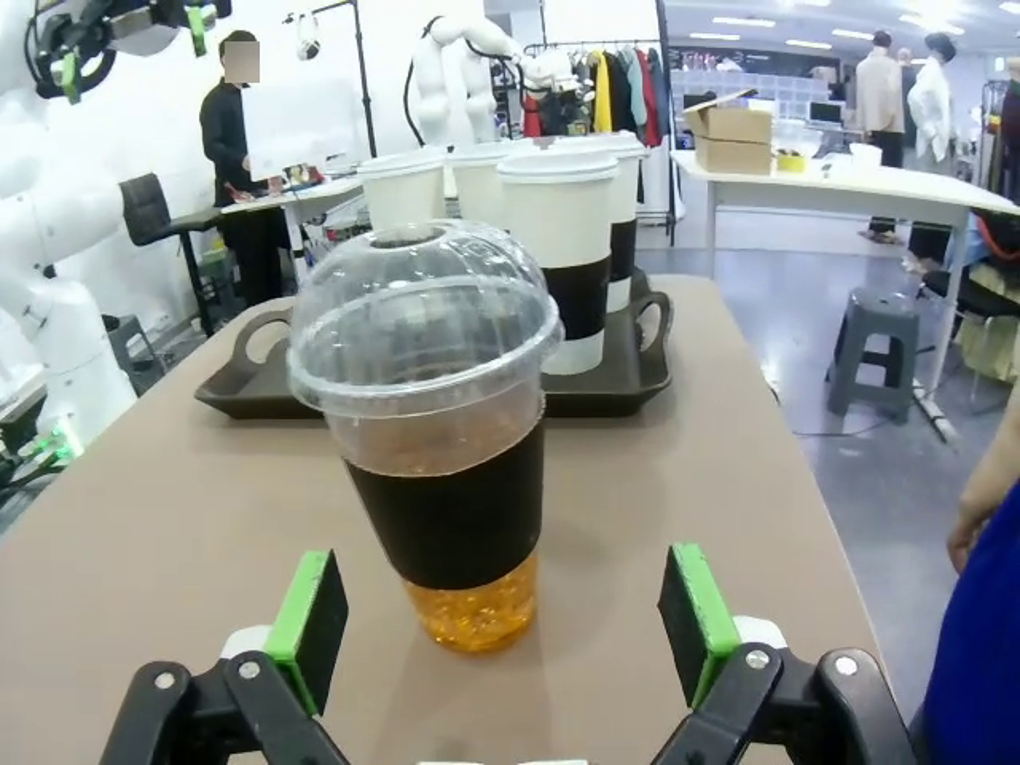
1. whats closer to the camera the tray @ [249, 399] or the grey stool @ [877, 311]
tray
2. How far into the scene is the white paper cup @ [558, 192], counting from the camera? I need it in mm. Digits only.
371
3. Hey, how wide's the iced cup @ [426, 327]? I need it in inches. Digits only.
2.9
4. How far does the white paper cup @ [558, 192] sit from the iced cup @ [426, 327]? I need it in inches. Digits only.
9.7
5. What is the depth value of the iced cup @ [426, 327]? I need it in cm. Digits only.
16.2
